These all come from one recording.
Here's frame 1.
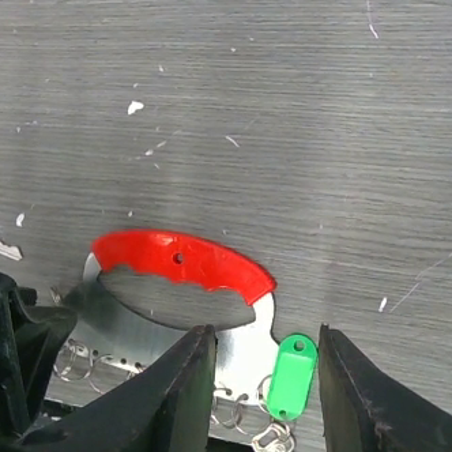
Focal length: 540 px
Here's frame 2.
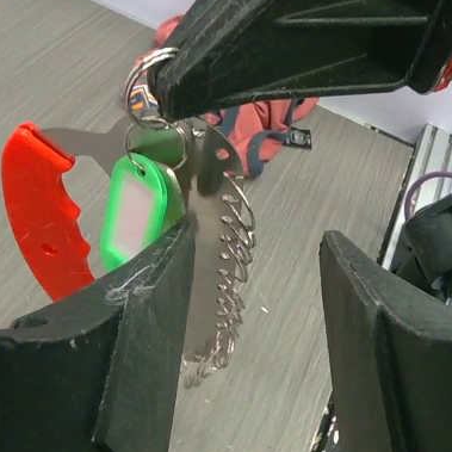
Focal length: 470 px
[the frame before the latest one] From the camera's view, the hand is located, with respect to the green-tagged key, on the left.
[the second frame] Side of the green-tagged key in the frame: left.
